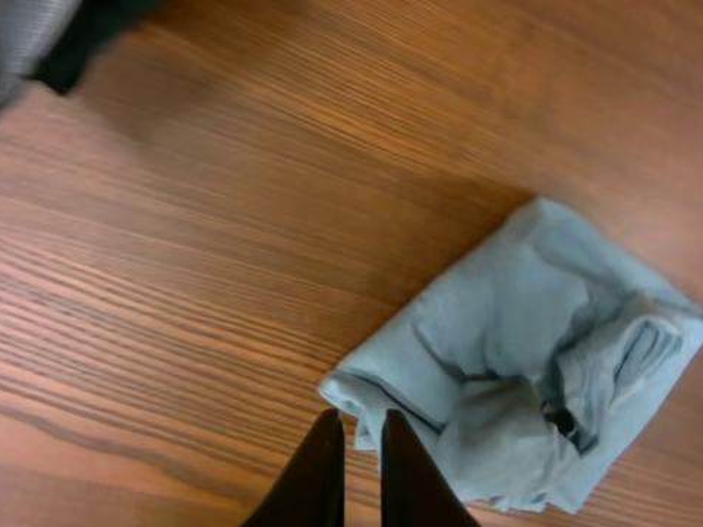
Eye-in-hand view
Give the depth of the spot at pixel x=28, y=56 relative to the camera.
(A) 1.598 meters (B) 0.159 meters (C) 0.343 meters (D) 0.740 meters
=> B
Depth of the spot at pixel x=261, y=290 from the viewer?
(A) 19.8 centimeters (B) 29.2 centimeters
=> B
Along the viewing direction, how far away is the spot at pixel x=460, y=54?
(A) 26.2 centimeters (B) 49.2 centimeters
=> A
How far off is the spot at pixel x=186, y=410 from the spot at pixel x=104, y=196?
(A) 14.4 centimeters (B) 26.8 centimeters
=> A
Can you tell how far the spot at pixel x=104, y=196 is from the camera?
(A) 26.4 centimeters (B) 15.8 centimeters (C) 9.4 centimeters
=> A
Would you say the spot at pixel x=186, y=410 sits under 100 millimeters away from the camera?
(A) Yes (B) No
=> B
